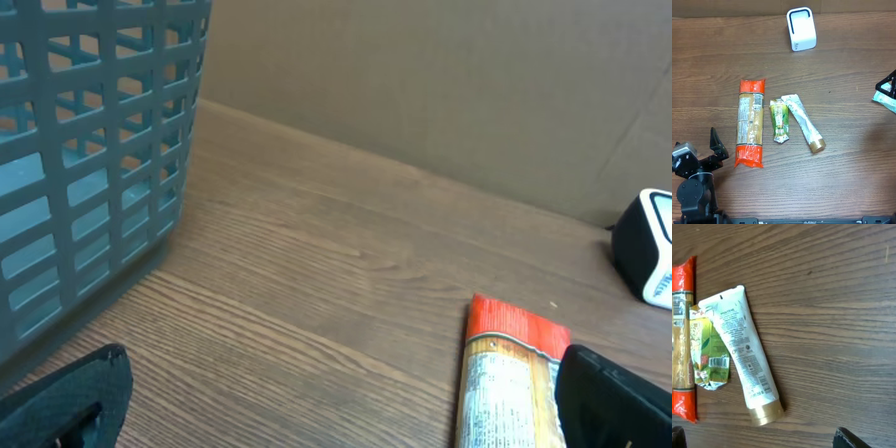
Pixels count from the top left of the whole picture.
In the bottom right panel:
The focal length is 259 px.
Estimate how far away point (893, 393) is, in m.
0.295
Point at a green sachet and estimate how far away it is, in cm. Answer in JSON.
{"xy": [708, 352], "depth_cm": 41.7}
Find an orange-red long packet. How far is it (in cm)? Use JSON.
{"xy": [676, 335], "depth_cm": 47.7}
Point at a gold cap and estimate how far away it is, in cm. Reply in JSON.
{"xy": [766, 414], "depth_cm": 35.0}
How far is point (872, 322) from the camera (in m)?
0.304
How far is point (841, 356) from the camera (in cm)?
32.9
